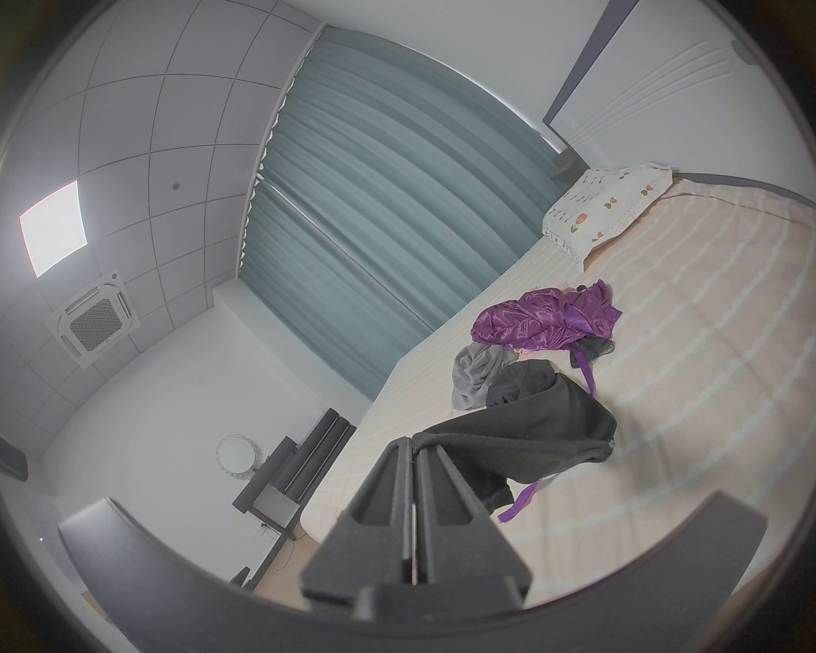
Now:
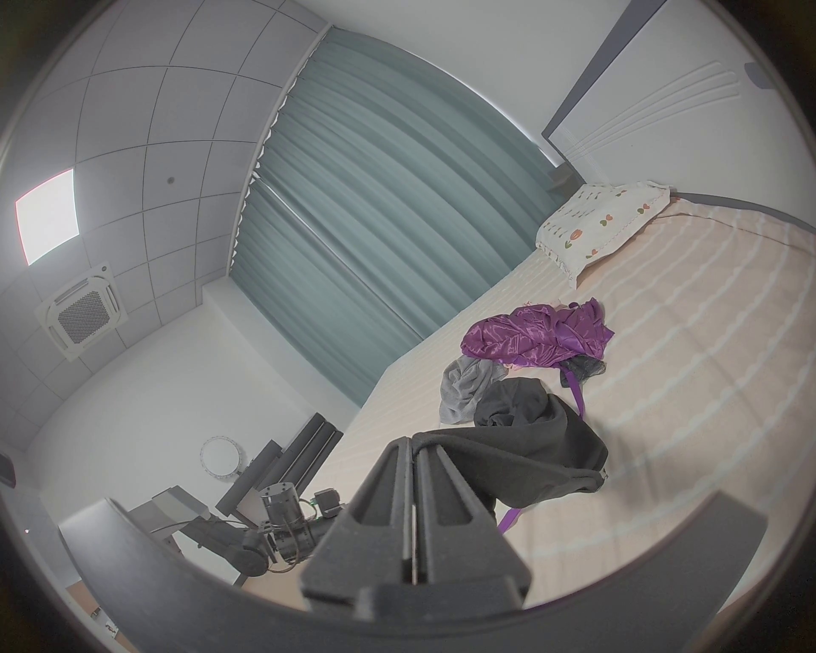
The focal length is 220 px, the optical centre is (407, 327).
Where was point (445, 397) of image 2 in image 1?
[457, 383]
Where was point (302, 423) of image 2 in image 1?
[316, 419]
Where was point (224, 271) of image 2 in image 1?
[233, 272]
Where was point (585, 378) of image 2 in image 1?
[595, 357]
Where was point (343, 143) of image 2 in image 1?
[345, 140]
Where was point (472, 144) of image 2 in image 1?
[474, 134]
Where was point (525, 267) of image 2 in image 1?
[532, 254]
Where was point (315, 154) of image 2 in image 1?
[318, 152]
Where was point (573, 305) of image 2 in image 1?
[580, 288]
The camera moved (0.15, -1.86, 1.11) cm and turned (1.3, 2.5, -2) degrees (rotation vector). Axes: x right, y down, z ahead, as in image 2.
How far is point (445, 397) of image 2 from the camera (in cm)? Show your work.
Match in image 1: (457, 383)
Lens distortion: small
Without the rotation = (457, 383) rotated by (-1.3, -2.5, 2) degrees = (445, 389)
Parallax in y = 389 − 397 = -8 px, too small to triangulate
Depth by eye ≈ 61.1 cm
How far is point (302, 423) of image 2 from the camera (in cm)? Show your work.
Match in image 1: (316, 419)
Lens distortion: too large to triangulate
Depth by eye ≈ 267.6 cm
